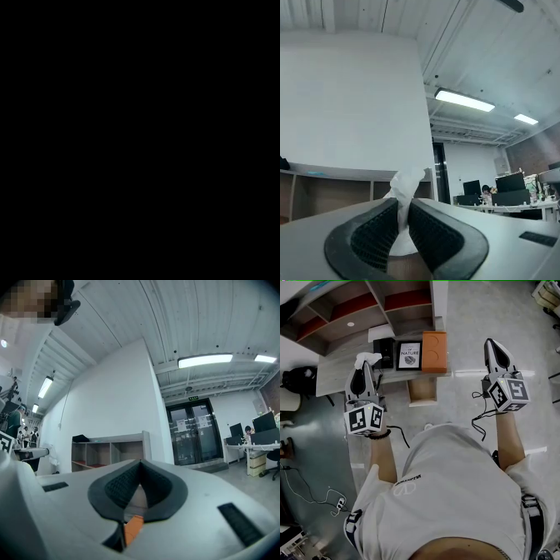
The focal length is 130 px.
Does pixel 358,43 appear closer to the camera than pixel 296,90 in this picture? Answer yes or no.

no

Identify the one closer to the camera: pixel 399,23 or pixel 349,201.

pixel 349,201

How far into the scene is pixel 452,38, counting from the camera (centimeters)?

~129.6 cm

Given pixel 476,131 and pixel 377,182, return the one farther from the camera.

pixel 476,131

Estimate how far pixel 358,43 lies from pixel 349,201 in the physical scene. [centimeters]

~130.6 cm

